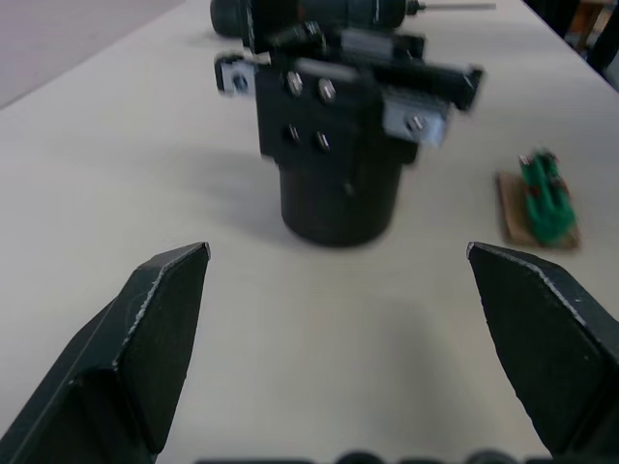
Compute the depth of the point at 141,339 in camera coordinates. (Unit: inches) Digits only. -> 2.5
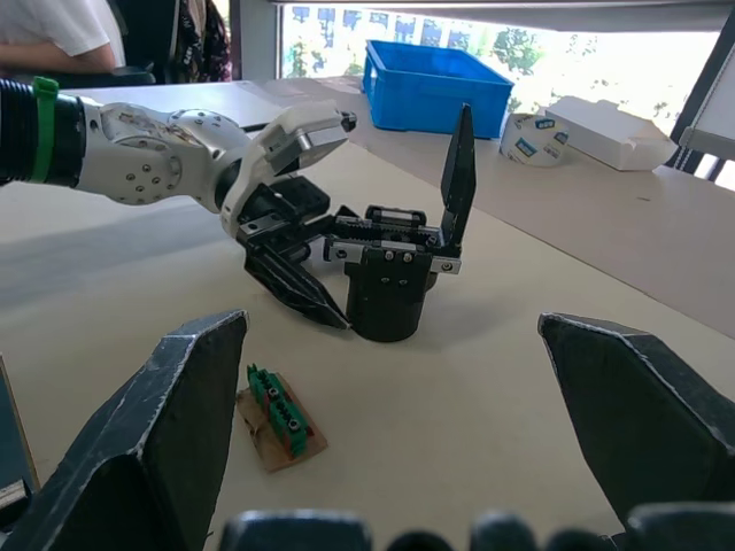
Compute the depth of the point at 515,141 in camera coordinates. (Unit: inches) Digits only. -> 22.9
